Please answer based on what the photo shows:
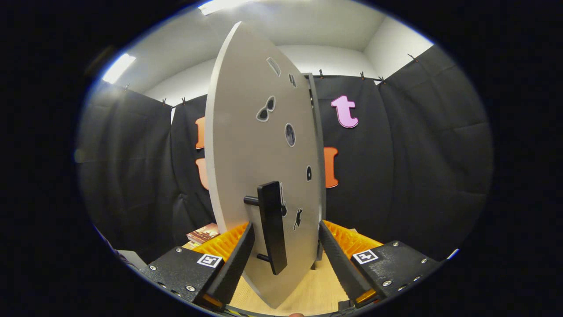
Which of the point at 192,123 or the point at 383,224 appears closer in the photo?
the point at 383,224

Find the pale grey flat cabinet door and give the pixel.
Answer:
(246, 145)

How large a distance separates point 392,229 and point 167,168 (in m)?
1.91

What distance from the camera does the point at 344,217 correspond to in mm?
906

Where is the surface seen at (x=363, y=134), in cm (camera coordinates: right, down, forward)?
(53.1, -22.9, 86.7)

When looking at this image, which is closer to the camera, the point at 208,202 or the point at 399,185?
the point at 399,185

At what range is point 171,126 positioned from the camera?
0.98 metres

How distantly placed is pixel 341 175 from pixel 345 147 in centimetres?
21.1

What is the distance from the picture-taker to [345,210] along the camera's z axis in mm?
906

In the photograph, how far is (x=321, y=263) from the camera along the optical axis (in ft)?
1.81

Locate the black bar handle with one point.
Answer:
(272, 226)

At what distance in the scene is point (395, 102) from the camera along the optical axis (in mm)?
721

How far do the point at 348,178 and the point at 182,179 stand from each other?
4.217 feet

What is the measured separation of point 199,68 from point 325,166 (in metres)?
1.78

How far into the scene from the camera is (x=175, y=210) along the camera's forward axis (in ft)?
2.89

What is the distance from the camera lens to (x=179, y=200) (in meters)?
0.94

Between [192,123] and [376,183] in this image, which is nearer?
[376,183]

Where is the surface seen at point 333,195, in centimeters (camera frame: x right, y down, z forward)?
(32.2, 24.2, 92.4)

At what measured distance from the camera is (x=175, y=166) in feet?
3.17
